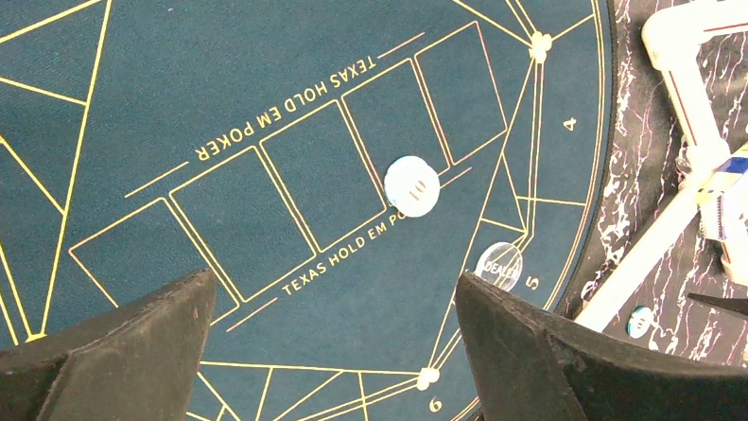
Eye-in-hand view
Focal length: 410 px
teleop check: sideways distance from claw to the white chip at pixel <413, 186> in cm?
Approximately 5.8 cm right.
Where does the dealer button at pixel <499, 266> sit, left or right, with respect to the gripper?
Right!
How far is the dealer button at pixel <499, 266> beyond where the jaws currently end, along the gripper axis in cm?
Looks like 12.6 cm.
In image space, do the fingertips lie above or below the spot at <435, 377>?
The fingertips appear above the spot at <435, 377> in the picture.
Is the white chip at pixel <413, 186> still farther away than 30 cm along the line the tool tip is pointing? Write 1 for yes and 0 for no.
0
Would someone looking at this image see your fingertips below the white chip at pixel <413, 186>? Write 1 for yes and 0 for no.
1.
